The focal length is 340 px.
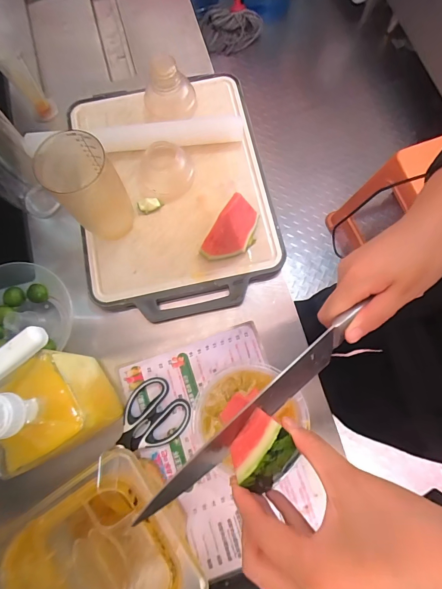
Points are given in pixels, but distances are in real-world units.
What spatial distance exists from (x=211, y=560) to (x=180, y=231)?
0.46 metres

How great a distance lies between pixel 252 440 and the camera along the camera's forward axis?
9.87 inches

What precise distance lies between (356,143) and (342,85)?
1.005 ft

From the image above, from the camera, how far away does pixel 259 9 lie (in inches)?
63.85

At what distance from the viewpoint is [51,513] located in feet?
1.08

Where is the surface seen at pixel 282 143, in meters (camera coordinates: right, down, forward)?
(0.275, -0.680, 1.540)

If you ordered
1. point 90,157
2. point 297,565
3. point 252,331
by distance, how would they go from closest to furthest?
1. point 297,565
2. point 90,157
3. point 252,331

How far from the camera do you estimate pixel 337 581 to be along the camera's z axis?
174 mm

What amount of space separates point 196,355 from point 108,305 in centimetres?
15.1

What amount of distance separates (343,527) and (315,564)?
2.5 cm

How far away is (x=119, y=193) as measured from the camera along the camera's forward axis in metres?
0.47

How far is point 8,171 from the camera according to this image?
0.48 meters

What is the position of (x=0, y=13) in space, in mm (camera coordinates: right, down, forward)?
(-443, -563, 688)

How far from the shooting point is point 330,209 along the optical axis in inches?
55.60

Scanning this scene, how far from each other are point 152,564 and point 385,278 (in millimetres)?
332

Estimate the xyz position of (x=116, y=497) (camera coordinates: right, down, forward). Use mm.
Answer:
(-102, 199, 335)

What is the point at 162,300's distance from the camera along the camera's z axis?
20.58 inches

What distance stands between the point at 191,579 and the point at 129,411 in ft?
0.73

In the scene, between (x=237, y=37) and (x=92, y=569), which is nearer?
(x=92, y=569)

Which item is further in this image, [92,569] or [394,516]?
[92,569]

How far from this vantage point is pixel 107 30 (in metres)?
0.67

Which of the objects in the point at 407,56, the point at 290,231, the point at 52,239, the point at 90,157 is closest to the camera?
the point at 90,157

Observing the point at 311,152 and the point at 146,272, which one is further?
the point at 311,152
